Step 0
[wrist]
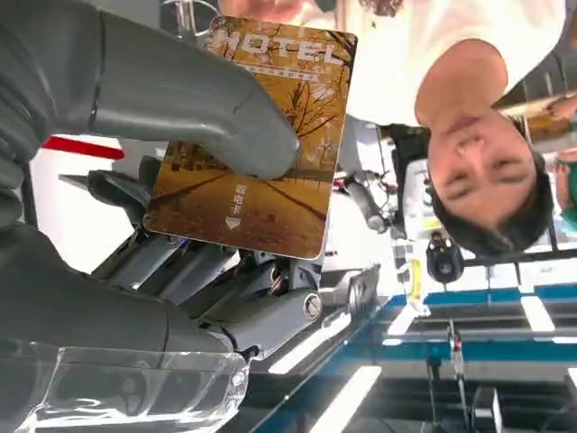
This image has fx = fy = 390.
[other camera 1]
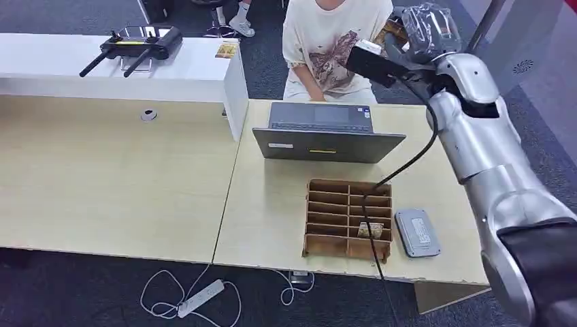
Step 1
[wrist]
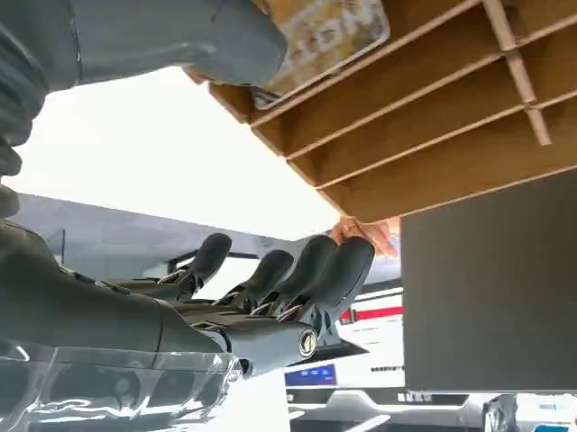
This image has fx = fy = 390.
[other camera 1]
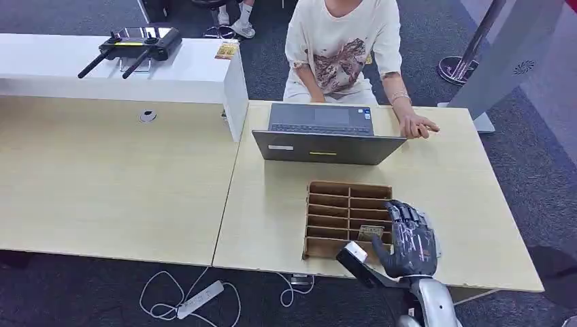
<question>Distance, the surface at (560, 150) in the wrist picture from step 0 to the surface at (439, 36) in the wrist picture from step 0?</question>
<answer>I get 6.8ft.</answer>
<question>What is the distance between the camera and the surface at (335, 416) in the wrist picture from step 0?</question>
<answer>9.0ft or so.</answer>
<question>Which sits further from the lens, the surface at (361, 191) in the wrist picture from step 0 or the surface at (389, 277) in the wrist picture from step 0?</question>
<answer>Farther: the surface at (389, 277) in the wrist picture from step 0</answer>
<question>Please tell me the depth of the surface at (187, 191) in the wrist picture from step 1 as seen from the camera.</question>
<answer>Roughly 1.6ft from the viewpoint.</answer>
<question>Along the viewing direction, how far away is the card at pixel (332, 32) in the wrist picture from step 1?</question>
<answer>It's 0.4ft away.</answer>
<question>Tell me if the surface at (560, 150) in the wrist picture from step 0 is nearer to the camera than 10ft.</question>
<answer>yes</answer>
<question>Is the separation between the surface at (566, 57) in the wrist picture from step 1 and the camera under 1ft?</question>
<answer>yes</answer>
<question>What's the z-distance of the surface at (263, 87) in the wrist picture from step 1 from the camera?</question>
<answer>Roughly 0.5ft.</answer>
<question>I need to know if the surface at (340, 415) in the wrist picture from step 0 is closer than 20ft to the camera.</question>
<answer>yes</answer>
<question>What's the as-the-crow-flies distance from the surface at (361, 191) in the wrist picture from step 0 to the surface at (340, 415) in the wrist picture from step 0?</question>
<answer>I get 5.8ft.</answer>
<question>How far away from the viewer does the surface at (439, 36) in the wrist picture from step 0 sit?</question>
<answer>Close to 2.2ft.</answer>
